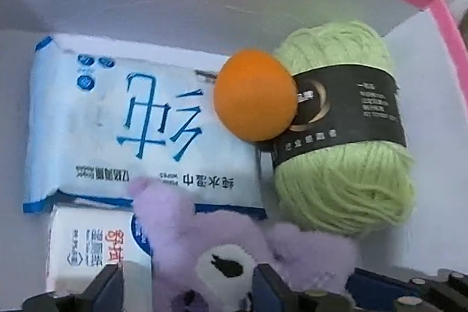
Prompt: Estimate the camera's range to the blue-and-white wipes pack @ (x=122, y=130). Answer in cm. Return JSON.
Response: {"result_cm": 19.0}

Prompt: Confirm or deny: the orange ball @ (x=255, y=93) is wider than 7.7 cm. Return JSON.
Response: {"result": false}

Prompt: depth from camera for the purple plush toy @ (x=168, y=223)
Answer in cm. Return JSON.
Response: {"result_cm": 17.1}

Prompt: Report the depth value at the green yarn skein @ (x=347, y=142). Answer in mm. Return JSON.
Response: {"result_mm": 190}

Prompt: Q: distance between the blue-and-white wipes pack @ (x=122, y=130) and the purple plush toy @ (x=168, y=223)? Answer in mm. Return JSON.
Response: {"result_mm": 48}

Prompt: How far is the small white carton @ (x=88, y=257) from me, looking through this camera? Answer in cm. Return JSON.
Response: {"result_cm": 16.7}

